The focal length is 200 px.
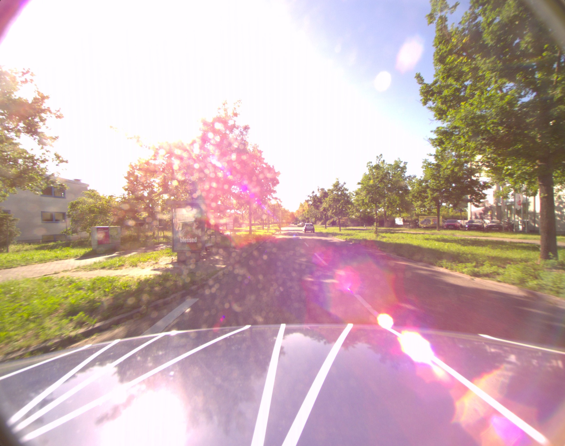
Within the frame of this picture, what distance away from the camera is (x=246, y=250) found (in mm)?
12388

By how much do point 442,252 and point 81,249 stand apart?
2082 cm

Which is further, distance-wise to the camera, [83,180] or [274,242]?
[83,180]

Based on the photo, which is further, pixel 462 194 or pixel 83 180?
pixel 83 180

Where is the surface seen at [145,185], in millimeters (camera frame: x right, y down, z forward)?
(-17768, -5099, 25568)

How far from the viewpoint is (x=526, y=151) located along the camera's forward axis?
5.71m

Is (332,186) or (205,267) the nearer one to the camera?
(205,267)

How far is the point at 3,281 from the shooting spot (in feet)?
18.9

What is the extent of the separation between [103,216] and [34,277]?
526 inches

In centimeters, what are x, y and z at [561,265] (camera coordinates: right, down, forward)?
(825, 120, 589)

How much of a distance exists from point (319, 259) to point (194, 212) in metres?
5.72

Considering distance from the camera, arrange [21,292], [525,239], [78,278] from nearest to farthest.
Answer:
1. [21,292]
2. [78,278]
3. [525,239]

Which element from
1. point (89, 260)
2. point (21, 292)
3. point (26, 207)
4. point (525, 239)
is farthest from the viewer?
point (26, 207)

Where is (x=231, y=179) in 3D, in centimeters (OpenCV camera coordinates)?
(-368, -318, 1390)

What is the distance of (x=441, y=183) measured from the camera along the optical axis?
21.2m

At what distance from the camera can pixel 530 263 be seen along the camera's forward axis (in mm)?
6617

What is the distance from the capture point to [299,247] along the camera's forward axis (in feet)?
44.7

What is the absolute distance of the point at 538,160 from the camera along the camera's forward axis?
6.10 meters

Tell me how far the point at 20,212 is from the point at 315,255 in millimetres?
28486

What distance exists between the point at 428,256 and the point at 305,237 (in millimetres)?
13197

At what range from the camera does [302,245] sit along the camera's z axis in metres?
14.6

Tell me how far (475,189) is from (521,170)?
20.0m

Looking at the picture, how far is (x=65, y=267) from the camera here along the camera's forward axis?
7.73 meters
